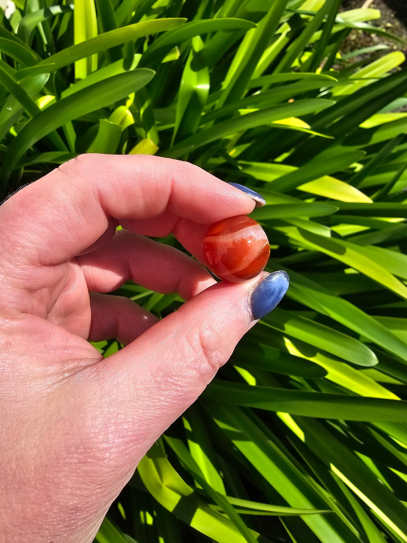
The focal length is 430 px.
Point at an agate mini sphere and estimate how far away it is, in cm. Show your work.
Pixel: (236, 248)
Endpoints: (203, 248), (269, 249)
Apparent span = √((269 − 203)² + (249 − 248)²) = 66 px
Real span ≈ 2.0 cm
Distance = focal length × real span ÷ apparent span = 430 × 2.0 ÷ 66 = 13.0 cm
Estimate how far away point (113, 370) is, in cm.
11.4
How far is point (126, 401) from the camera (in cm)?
11.3
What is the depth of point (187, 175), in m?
0.144
